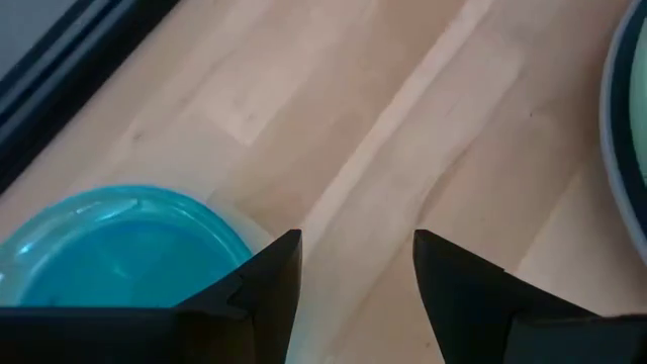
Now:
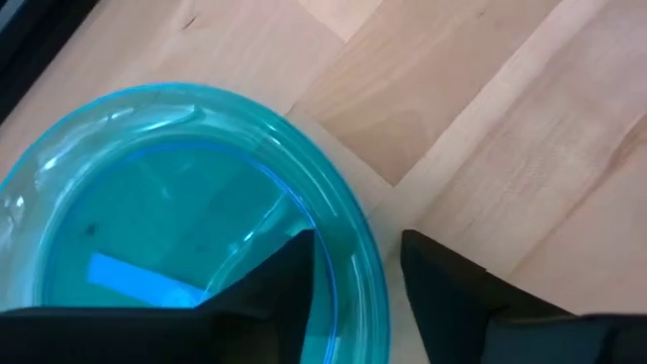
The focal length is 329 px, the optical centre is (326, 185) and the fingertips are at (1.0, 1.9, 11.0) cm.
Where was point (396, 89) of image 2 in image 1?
[283, 179]
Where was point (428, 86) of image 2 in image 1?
[303, 174]
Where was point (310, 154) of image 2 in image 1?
[222, 227]
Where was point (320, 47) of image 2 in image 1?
[230, 151]
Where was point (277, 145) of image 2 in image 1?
[199, 223]
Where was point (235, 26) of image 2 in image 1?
[170, 140]
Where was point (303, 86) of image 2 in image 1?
[219, 179]
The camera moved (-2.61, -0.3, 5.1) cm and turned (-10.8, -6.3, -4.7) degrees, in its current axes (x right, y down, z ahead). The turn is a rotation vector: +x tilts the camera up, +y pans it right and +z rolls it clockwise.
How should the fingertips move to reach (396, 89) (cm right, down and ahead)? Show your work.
Same point in image 1: (283, 179)
Lens distortion: small
Corrected for the turn = (283, 179) rotated by (10.8, 6.3, 4.7) degrees = (322, 114)
Shift in x = 322 − 396 = -74 px
Pixels from centre = 322 − 326 = -4 px
Depth = (focal length × move right − pixels from centre × move ahead) ÷ shift = (329 × (-2.61) − (-4) × 5.1) ÷ (-74) = (-858.69 − (-20.4)) ÷ (-74) = -838.29 ÷ (-74) = 11.3 cm
Right of the camera = (x − centre x) × depth ÷ focal length = (396 − 326) × 11.3 ÷ 329 = 2.4 cm
Down from the camera = (y − centre y) × depth ÷ focal length = (89 − 185) × 11.3 ÷ 329 = -3.3 cm
From the fingertips = (right, down, depth) − fingertips = (2.4, -3.3, 11.3) − (1.0, 1.9, 11.0) = (1.4, -5.2, 0.3) cm
If I closed now, would that point be between the fingertips? no
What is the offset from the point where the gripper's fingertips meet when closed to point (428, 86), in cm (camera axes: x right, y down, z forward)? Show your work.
Same point in image 1: (303, 174)
Lens distortion: small
Corrected for the turn = (303, 174) rotated by (10.8, 6.3, 4.7) degrees = (343, 110)
Shift in x = 343 − 428 = -85 px
Pixels from centre = 343 − 326 = 17 px
Depth = (focal length × move right − pixels from centre × move ahead) ÷ shift = (329 × (-2.61) − 17 × 5.1) ÷ (-85) = (-858.69 − 86.7) ÷ (-85) = -945.39 ÷ (-85) = 11.1 cm
Right of the camera = (x − centre x) × depth ÷ focal length = (428 − 326) × 11.1 ÷ 329 = 3.4 cm
Down from the camera = (y − centre y) × depth ÷ focal length = (86 − 185) × 11.1 ÷ 329 = -3.3 cm
From the fingertips = (right, down, depth) − fingertips = (3.4, -3.3, 11.1) − (1.0, 1.9, 11.0) = (2.4, -5.2, 0.1) cm
If I closed now, would that point be between the fingertips? no
